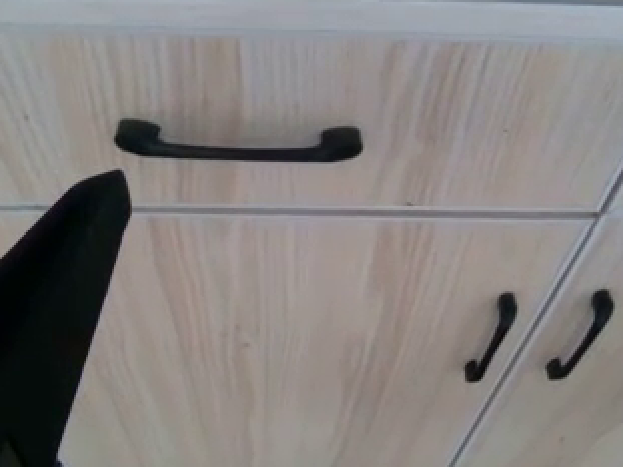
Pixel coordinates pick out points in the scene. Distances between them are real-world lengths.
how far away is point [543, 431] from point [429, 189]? 41.5 cm
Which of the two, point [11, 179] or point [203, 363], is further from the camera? point [203, 363]
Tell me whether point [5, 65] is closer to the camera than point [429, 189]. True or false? true
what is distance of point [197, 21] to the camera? 30.4 cm
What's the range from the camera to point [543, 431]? 69.2 cm
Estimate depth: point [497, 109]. 34.7 cm
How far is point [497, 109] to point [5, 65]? 24.6 cm
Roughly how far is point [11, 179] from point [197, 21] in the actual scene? 16.0 cm
